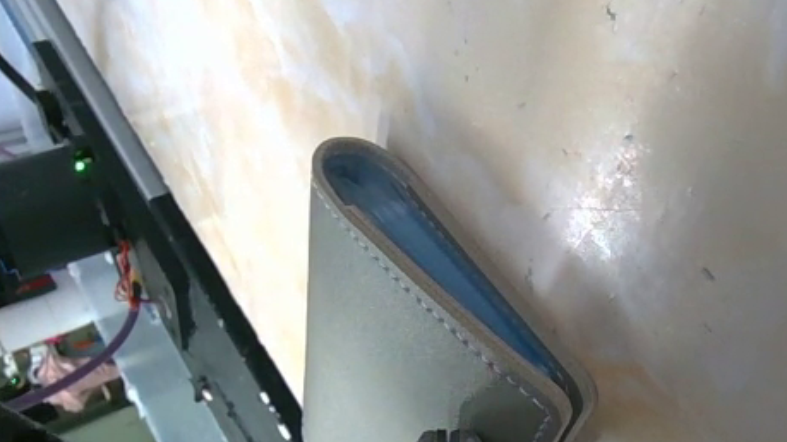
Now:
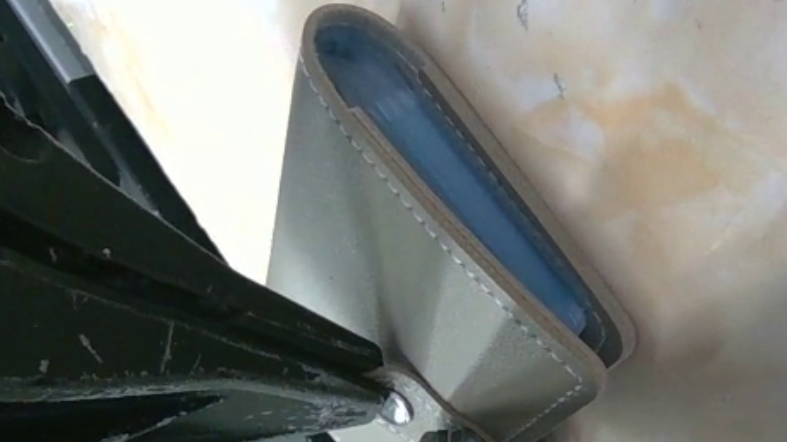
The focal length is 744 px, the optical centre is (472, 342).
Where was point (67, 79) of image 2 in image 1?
[148, 196]
